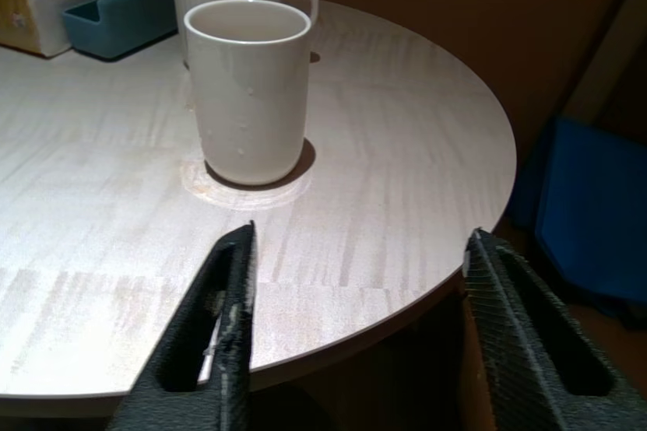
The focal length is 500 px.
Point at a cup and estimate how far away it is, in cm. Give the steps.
Position in the image: (253, 79)
Edges: (193, 92), (307, 92)
Apparent size = 307 − 193 = 114 px
True size ≈ 6.7 cm
Depth = focal length × true size / apparent size = 500 × 6.7 / 114 = 29.4 cm
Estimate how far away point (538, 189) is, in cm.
70.7
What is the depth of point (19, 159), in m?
0.343
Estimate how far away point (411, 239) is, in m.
0.305
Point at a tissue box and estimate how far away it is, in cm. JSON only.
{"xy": [1, 9], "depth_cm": 43.2}
